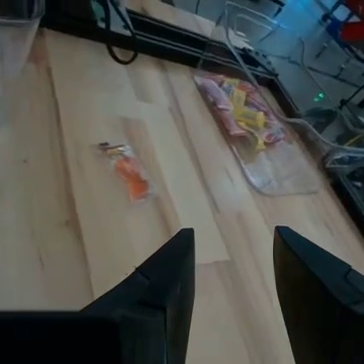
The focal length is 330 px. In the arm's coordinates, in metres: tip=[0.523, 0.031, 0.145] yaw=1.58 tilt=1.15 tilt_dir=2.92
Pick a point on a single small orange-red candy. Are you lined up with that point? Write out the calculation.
Single small orange-red candy: pixel (128, 171)
Spot straight below the gripper: (102, 354)
Gap right in the picture ≈ -0.006 m, after correcting for the viewing angle (in raw pixels, the point is right of the landing spot)
Gap up in the picture ≈ 0.160 m
Picture right, in the arm's axes = (cos(yaw), sin(yaw)) = (cos(1.58), sin(1.58)) = (-0.009, 1.000)
Picture up, in the arm's axes = (-sin(yaw), cos(yaw)) = (-1.000, -0.009)
Move = gap right · picture right + gap up · picture up = -0.006 · (-0.009, 1.000) + 0.160 · (-1.000, -0.009) = (-0.160, -0.007) m
New position = tip + move = (0.523, 0.031) + (-0.160, -0.007) = (0.363, 0.024) m
Length of the move = √((-0.160)² + (-0.007)²) = 0.160 m
Lined up (within 0.02 m)? 0.160 ≥ 0.02, so no
